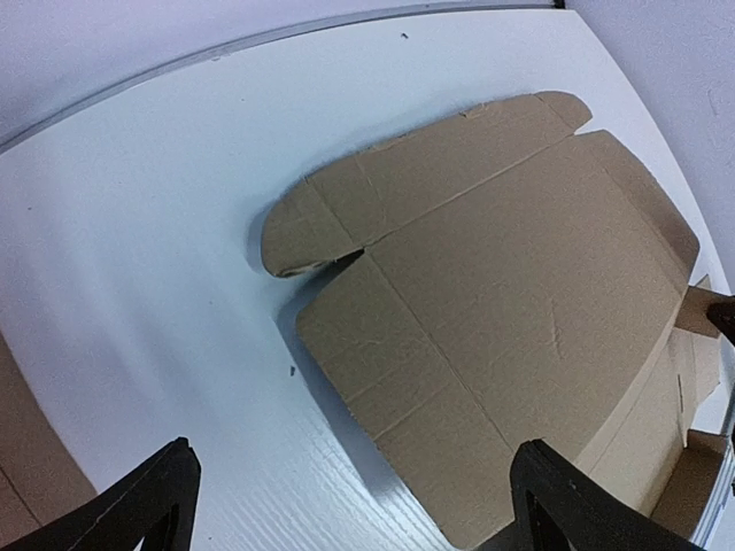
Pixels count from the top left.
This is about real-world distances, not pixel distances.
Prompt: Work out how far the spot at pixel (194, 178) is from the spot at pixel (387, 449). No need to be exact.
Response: The actual distance between the spot at pixel (194, 178) and the spot at pixel (387, 449) is close to 192 mm.

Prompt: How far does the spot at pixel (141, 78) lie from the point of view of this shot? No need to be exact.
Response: The camera is separated from the spot at pixel (141, 78) by 221 mm.

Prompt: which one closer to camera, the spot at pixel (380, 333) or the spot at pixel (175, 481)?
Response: Looking at the spot at pixel (380, 333) and the spot at pixel (175, 481), the camera sits closer to the spot at pixel (175, 481).

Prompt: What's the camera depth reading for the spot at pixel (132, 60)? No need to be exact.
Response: From the viewpoint of this photo, the spot at pixel (132, 60) is 207 mm away.

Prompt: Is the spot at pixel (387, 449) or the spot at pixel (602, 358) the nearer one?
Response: Of the spot at pixel (387, 449) and the spot at pixel (602, 358), nearest the camera position is the spot at pixel (387, 449).

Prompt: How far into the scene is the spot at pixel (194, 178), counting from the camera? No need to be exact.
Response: Relative to the camera, the spot at pixel (194, 178) sits at a depth of 217 mm.

